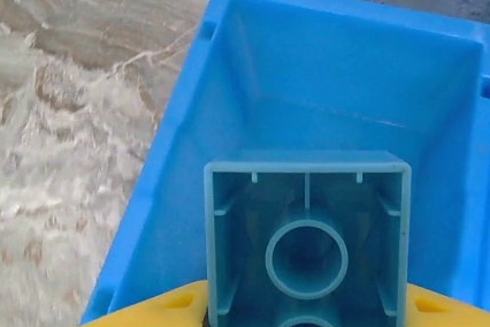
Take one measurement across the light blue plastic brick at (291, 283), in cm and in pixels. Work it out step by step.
Physical span ~ 3.1 cm
Endpoints: (209, 283), (405, 283)
Span in the image = 405 - 209 = 196 px
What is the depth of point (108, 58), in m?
0.357
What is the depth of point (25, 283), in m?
0.293
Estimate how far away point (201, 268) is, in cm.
28.5
